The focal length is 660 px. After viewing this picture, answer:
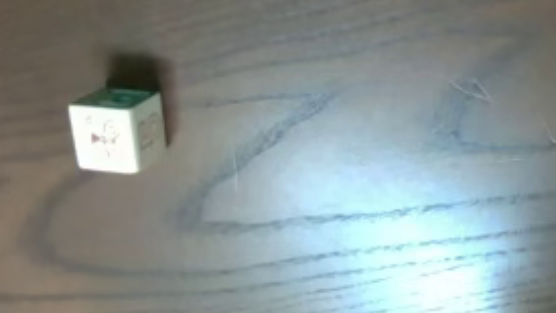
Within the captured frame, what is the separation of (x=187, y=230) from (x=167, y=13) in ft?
0.36

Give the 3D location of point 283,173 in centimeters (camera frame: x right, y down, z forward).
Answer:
(0.4, 0.8, 32.0)

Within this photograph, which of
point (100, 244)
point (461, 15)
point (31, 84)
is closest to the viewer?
point (461, 15)

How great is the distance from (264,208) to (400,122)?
0.273ft

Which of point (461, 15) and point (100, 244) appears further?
point (100, 244)

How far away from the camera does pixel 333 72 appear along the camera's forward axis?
29.2 cm

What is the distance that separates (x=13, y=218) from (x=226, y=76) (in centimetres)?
15.7

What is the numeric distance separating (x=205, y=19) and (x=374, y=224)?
0.398 ft

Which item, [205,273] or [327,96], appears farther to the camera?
[205,273]

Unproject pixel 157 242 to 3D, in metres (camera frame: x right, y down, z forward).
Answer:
(-0.061, 0.046, 0.360)

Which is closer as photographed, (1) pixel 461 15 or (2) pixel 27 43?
(1) pixel 461 15

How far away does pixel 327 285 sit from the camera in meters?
0.34

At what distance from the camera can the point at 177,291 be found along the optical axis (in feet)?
1.21

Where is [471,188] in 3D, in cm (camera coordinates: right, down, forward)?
(8.8, 1.4, 29.0)

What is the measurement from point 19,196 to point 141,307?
88 millimetres

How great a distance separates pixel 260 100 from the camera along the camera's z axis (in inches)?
12.19

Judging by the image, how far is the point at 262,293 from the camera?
0.35 metres

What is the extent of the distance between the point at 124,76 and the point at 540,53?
191 millimetres

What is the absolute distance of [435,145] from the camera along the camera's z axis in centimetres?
28.8

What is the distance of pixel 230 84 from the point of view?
1.023 feet

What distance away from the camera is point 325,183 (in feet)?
1.03

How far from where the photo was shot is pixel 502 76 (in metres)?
0.27

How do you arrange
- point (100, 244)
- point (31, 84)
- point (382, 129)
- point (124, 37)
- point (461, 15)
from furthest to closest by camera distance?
point (100, 244), point (31, 84), point (124, 37), point (382, 129), point (461, 15)
